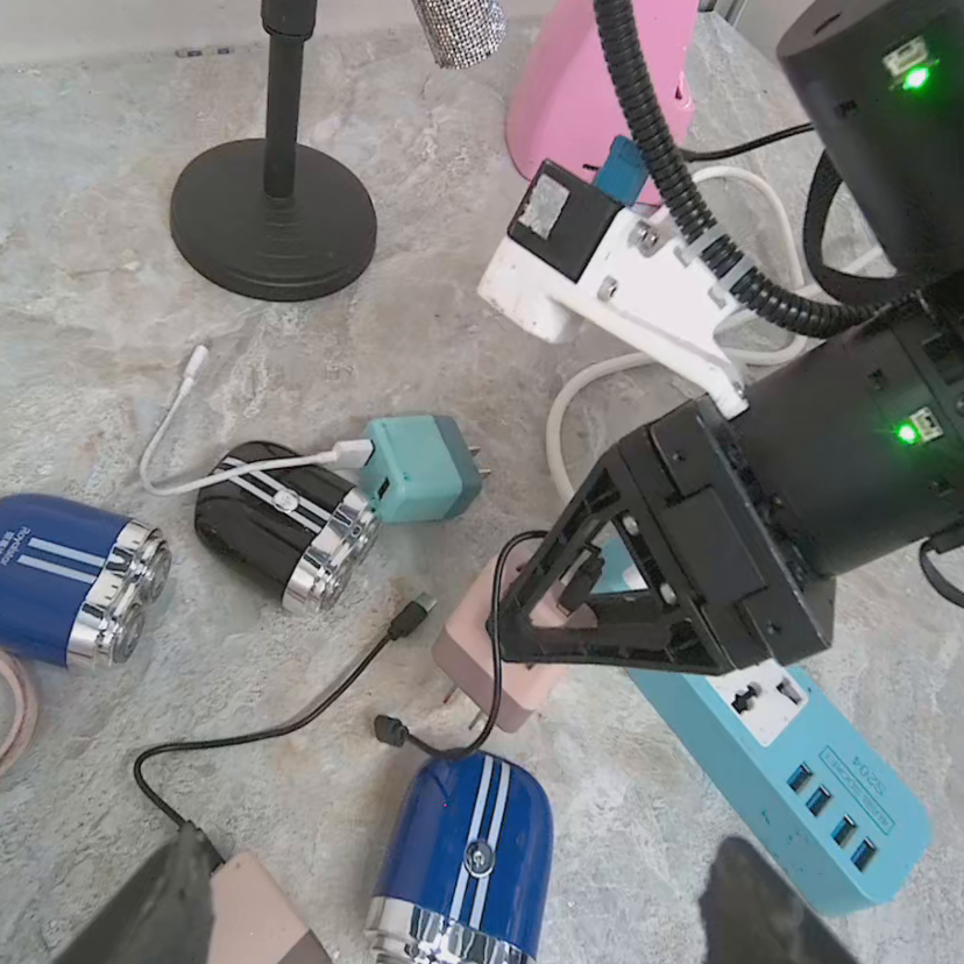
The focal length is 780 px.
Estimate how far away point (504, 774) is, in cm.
28.4
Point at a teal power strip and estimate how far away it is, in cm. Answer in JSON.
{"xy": [787, 778], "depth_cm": 30.9}
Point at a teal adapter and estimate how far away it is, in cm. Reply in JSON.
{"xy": [413, 468], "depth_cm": 34.3}
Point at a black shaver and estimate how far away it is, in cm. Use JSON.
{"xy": [286, 524], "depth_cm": 31.8}
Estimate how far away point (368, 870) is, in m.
0.285
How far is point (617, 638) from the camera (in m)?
0.237
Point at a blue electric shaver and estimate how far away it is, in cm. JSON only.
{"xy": [468, 855], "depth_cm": 26.4}
